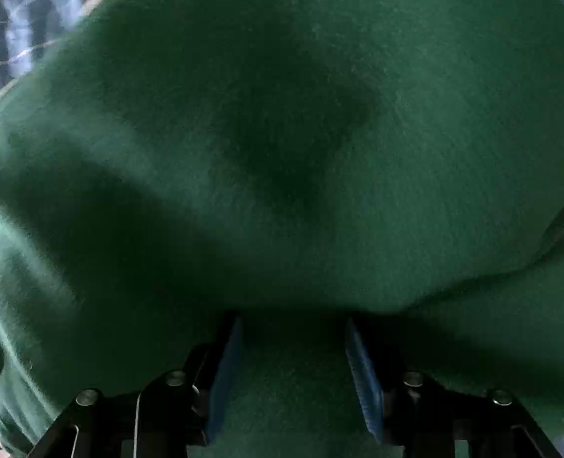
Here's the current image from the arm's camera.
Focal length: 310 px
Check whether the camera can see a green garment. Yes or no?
yes
